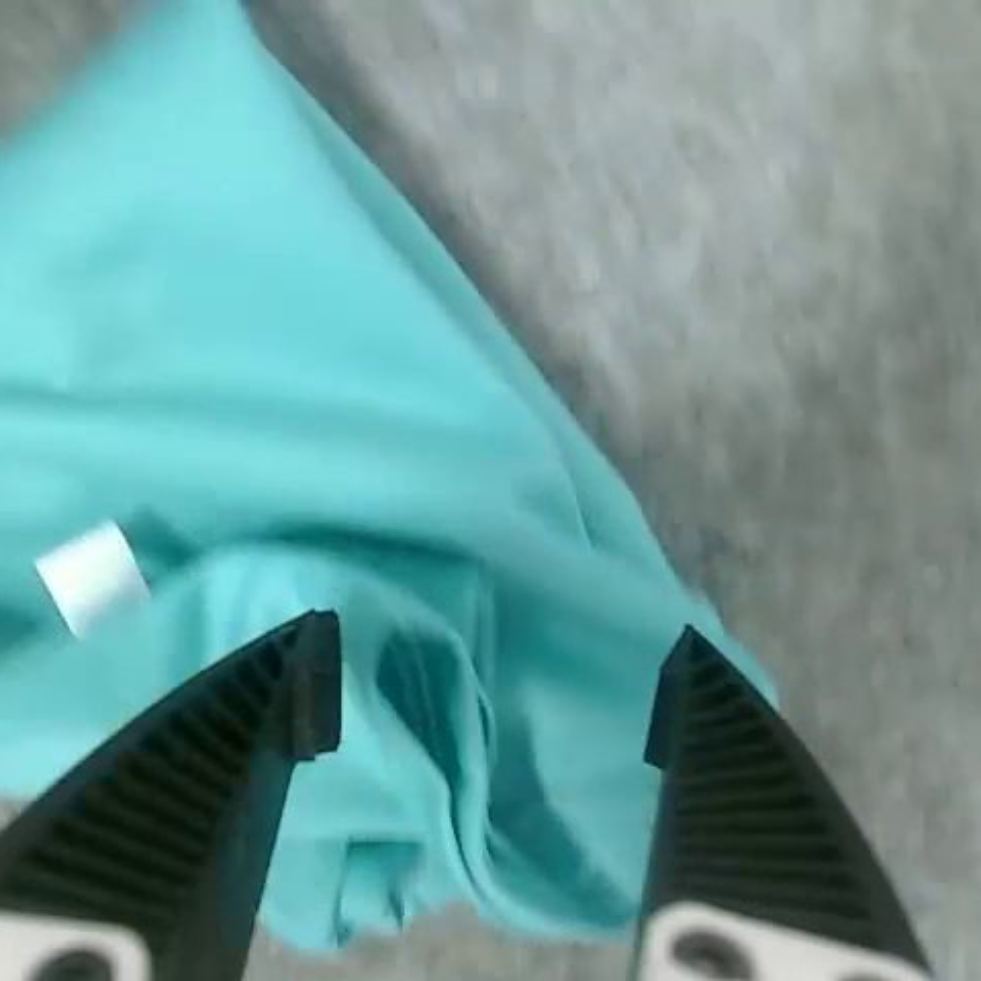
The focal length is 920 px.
| the small white tag width across | 17 mm |
| sensor-to-small white tag distance | 159 mm |
